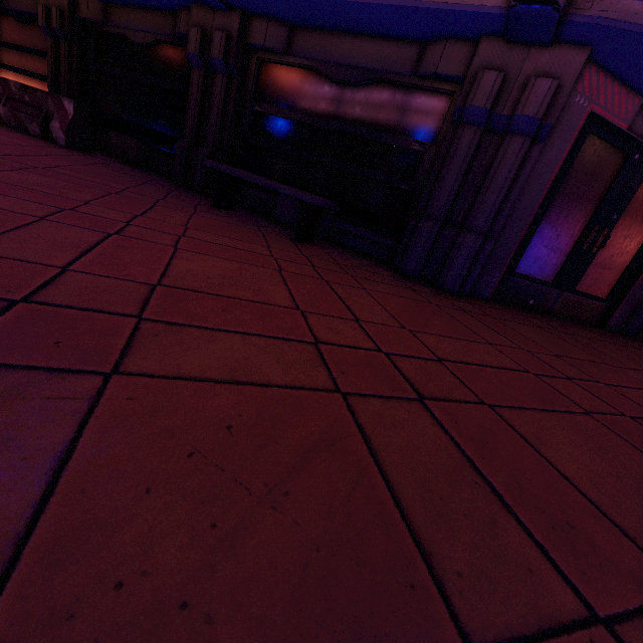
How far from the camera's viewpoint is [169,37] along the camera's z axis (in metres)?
6.41

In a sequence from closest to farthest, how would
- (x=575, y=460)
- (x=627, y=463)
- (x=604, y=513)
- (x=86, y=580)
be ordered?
(x=86, y=580) < (x=604, y=513) < (x=575, y=460) < (x=627, y=463)

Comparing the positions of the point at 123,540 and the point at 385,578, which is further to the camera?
the point at 385,578

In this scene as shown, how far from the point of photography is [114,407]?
98cm

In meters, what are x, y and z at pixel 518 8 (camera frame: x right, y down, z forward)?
(1.94, -3.08, 3.16)

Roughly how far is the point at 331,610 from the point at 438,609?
0.26 m

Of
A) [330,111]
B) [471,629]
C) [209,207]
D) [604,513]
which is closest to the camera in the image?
[471,629]

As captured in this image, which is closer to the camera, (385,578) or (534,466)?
(385,578)

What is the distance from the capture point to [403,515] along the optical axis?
3.09 feet

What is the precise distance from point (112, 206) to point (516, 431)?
12.7 feet

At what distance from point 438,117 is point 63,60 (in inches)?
348

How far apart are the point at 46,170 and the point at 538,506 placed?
5.50m

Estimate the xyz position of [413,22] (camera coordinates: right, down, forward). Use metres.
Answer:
(1.15, -3.76, 4.04)

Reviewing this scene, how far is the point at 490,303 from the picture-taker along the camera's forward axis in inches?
186

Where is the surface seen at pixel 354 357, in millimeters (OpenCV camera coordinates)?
(182, 198, 1789)

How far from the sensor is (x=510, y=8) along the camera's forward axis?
3.21 metres

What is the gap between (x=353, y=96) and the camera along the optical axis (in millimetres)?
5129

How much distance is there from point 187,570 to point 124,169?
7258 millimetres

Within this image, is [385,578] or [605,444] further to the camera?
[605,444]

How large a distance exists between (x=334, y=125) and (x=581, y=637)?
6041 millimetres

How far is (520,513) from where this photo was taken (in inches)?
42.9

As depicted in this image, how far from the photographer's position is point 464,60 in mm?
4090

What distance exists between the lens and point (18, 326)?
1190mm
